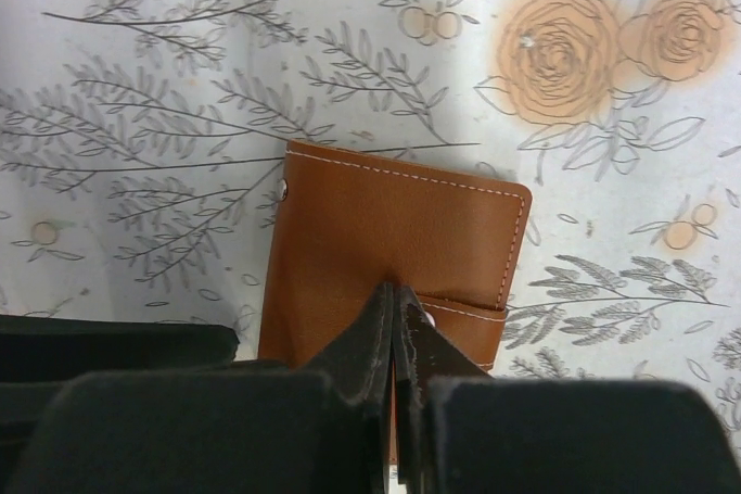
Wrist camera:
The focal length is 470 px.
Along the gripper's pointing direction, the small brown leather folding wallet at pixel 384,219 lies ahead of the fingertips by 2 centimeters.
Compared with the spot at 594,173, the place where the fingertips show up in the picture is lower.
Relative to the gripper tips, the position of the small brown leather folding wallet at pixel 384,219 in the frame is higher.
